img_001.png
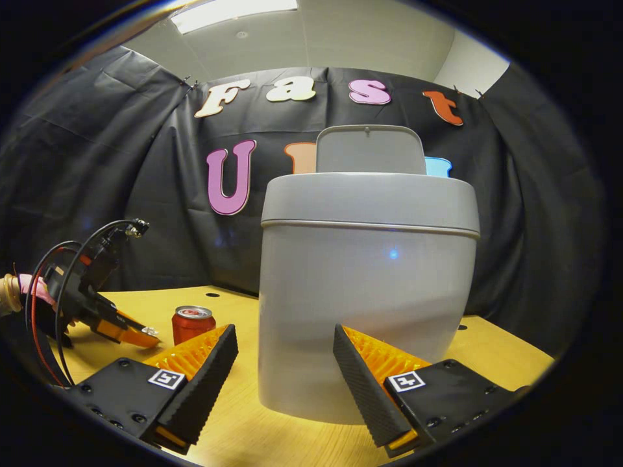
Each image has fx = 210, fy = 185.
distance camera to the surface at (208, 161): 0.738 m
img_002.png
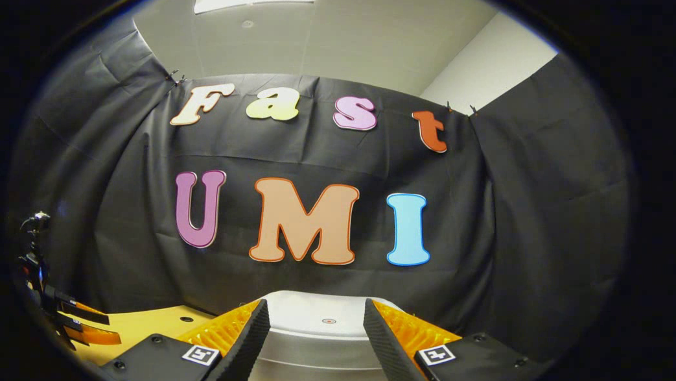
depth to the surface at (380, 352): 0.085 m
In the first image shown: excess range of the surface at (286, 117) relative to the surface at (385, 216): 0.553 m
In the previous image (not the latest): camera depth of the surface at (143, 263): 0.663 m
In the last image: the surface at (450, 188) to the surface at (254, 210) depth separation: 0.162 m
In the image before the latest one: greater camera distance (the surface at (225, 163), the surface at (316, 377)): the surface at (225, 163)
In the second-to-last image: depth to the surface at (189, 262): 0.799 m
